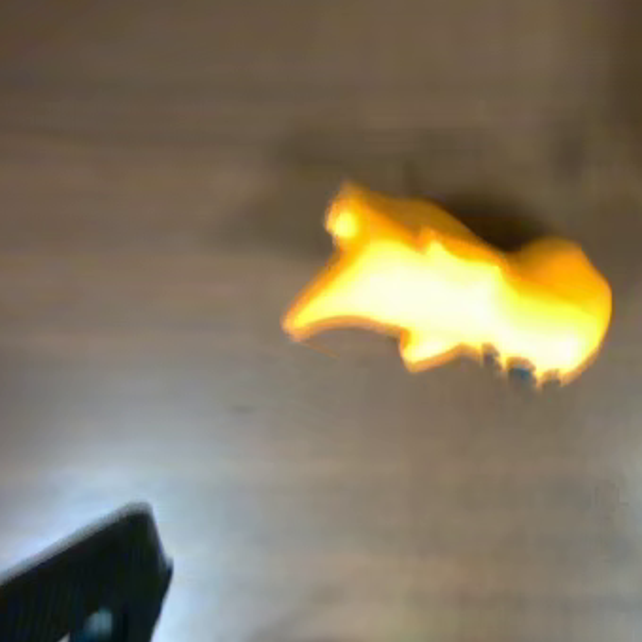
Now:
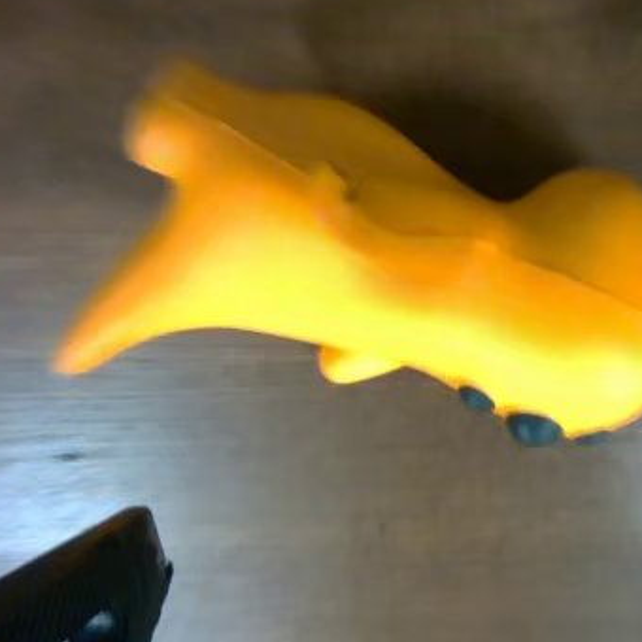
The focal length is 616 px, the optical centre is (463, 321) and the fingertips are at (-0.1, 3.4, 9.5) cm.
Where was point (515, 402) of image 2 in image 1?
[512, 355]
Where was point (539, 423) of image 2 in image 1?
[524, 374]
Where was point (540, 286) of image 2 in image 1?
[528, 290]
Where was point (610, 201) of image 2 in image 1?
[564, 252]
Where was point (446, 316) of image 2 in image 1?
[480, 305]
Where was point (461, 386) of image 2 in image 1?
[485, 349]
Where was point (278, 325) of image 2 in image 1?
[389, 316]
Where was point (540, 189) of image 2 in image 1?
[528, 245]
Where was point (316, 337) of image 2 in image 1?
[412, 318]
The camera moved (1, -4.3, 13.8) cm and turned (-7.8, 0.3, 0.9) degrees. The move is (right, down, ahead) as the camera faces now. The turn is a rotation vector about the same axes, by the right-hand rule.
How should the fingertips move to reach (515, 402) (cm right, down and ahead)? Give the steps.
Match in image 1: (512, 355)
Lens distortion: small
With the camera's turn undone = (512, 355) rotated by (7.8, -0.3, -0.9) degrees = (509, 270)
Disparity in y = 270 − 402 = -132 px
Pixels from centre = 270 − 321 = -51 px
Depth = (focal length × move down − pixels from centre × move ahead) ÷ disparity = (616 × (-4.3) − (-51) × 13.8) ÷ (-132) = (-2648.8 − (-703.8)) ÷ (-132) = -1945 ÷ (-132) = 14.7 cm
Right of the camera = (x − centre x) × depth ÷ focal length = (515 − 463) × 14.7 ÷ 616 = 1.2 cm
Down from the camera = (y − centre y) × depth ÷ focal length = (402 − 321) × 14.7 ÷ 616 = 1.9 cm
From the fingertips = (right, down, depth) − fingertips = (1.2, 1.9, 14.7) − (-0.1, 3.4, 9.5) = (1.3, -1.5, 5.2) cm
If I closed now, would that point be between the fingertips? no
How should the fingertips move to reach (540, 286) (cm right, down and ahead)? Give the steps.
Match in image 1: (528, 290)
Lens distortion: small
With the camera's turn undone = (528, 290) rotated by (7.8, -0.3, -0.9) degrees = (525, 204)
Disparity in y = 204 − 286 = -82 px
Pixels from centre = 204 − 321 = -117 px
Depth = (focal length × move down − pixels from centre × move ahead) ÷ disparity = (616 × (-4.3) − (-117) × 13.8) ÷ (-82) = (-2648.8 − (-1614.6)) ÷ (-82) = -1034.2 ÷ (-82) = 12.6 cm
Right of the camera = (x − centre x) × depth ÷ focal length = (540 − 463) × 12.6 ÷ 616 = 1.6 cm
Down from the camera = (y − centre y) × depth ÷ focal length = (286 − 321) × 12.6 ÷ 616 = -0.7 cm
From the fingertips = (right, down, depth) − fingertips = (1.6, -0.7, 12.6) − (-0.1, 3.4, 9.5) = (1.7, -4.1, 3.1) cm
If I closed now, would that point be between the fingertips? no
